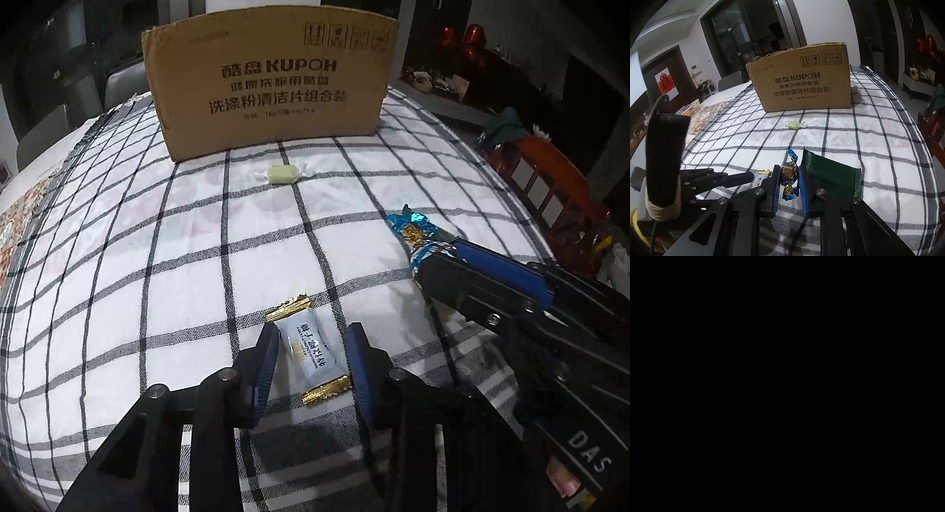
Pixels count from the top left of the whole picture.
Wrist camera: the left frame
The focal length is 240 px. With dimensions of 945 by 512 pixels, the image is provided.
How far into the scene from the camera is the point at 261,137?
0.22m

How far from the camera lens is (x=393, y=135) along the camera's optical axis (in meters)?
0.27

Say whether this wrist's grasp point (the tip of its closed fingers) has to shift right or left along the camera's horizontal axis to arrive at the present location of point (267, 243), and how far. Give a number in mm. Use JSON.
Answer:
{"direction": "left", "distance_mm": 30}

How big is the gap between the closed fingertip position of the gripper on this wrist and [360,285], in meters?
0.04

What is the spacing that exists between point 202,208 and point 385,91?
22.0 centimetres

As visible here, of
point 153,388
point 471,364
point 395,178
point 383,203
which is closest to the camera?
point 153,388

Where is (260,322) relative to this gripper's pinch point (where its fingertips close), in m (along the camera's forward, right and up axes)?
(0.004, -0.030, 0.003)

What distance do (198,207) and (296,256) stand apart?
3.71 inches

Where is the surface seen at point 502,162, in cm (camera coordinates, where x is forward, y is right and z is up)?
(37.6, 42.4, 23.5)

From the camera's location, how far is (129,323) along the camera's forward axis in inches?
4.90

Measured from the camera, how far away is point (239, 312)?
137 mm

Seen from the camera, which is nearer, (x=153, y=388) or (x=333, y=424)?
(x=153, y=388)

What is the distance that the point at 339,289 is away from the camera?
0.488 ft

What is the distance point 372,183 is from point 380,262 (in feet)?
0.28

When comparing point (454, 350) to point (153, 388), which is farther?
point (454, 350)

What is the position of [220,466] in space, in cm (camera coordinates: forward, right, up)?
(4.1, -2.2, -4.7)

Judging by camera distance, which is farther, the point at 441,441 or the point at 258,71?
the point at 258,71

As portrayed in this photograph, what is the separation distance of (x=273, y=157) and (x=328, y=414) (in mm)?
219

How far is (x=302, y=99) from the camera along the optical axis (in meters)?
0.19

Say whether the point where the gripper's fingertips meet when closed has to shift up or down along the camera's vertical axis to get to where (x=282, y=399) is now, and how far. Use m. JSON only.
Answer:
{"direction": "down", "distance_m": 0.034}

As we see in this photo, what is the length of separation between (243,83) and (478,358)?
0.28 meters

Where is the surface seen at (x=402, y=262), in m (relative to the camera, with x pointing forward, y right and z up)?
(0.162, 0.063, 0.004)

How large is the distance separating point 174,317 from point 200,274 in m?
0.03

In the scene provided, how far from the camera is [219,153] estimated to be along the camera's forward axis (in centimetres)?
22.0

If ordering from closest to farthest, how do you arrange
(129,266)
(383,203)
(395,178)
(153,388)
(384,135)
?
(153,388)
(129,266)
(383,203)
(395,178)
(384,135)

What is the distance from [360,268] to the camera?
157 millimetres

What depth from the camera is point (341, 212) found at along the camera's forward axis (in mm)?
183
